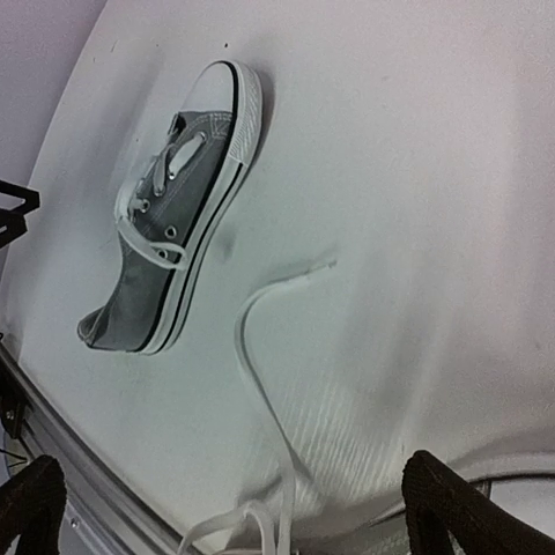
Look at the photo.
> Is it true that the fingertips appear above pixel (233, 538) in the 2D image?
yes
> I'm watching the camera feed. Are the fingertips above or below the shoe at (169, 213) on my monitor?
below
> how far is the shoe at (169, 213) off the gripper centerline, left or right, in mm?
49 to the left
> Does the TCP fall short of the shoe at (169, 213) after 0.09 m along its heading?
yes
